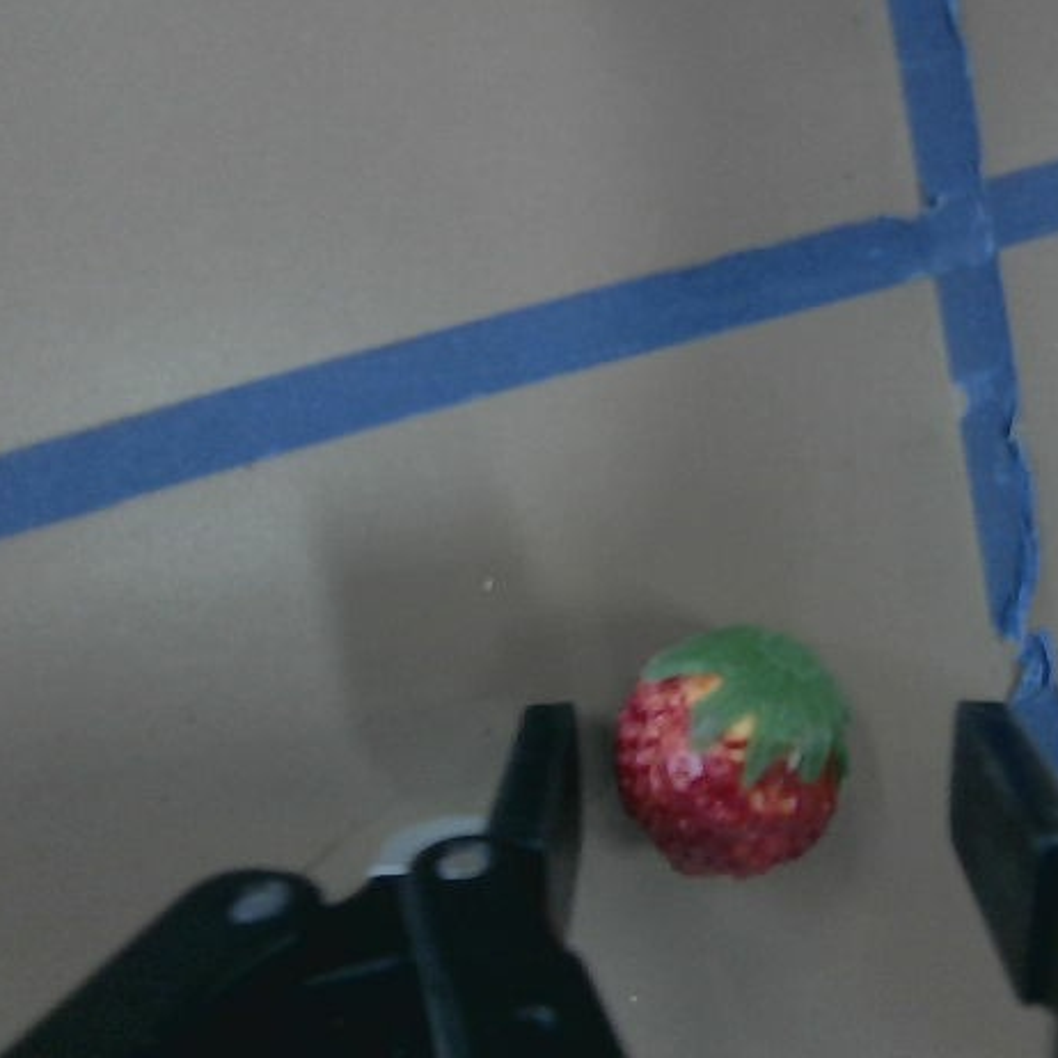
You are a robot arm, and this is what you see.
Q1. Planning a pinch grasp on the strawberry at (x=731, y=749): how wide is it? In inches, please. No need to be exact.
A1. Just about 1in.

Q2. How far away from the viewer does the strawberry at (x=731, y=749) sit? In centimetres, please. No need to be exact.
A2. About 13cm.

